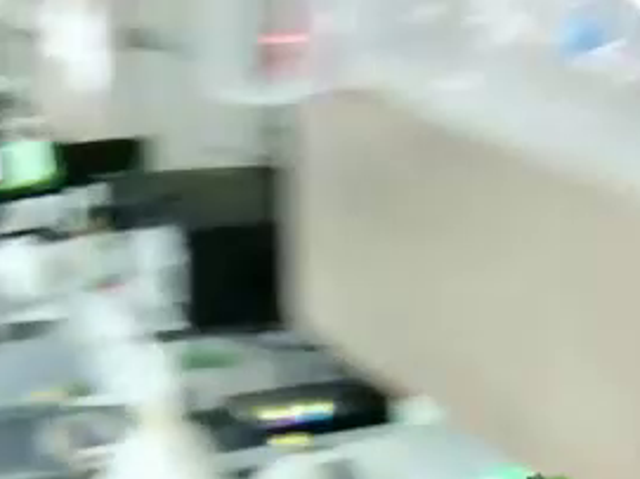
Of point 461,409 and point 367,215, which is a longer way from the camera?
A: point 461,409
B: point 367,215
B
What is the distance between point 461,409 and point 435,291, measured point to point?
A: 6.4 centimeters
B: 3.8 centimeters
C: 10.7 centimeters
C
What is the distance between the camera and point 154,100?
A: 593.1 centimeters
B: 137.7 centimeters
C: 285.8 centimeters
C
